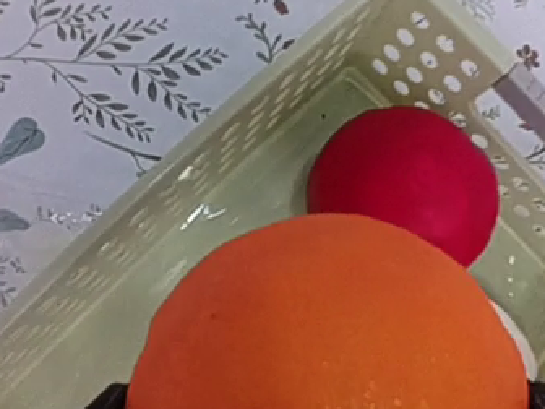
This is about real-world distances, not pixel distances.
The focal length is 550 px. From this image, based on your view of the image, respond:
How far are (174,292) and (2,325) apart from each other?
4.05 inches

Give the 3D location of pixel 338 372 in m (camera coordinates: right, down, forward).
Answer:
(0.008, 0.022, 0.071)

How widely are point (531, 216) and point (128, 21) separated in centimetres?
22.9

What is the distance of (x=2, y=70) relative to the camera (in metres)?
0.256

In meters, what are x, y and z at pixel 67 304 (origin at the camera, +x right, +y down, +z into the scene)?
(-0.078, 0.039, 0.201)

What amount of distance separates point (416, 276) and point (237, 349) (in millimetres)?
29

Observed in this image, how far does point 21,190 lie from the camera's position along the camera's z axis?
24.9 cm

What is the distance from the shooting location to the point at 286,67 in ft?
0.619

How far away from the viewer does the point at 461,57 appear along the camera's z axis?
21.5cm

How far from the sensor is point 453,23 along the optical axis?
20.4 centimetres

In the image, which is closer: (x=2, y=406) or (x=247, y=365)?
(x=247, y=365)

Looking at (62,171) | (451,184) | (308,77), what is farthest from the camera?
(62,171)

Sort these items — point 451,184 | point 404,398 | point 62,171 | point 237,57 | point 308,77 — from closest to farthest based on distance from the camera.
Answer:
point 404,398
point 451,184
point 308,77
point 62,171
point 237,57

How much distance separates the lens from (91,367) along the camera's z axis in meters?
0.239

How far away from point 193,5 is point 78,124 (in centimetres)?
8.6

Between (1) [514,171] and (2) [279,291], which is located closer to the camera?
(2) [279,291]

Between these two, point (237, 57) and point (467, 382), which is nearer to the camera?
point (467, 382)

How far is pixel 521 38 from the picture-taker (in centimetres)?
30.4

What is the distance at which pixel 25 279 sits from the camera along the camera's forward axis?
0.797ft

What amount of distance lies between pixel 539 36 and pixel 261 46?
0.579 ft

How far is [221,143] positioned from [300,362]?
0.137 m

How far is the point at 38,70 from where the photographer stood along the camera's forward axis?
0.849 ft

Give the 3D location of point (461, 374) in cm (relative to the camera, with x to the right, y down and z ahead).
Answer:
(2.6, 2.5, 7.3)
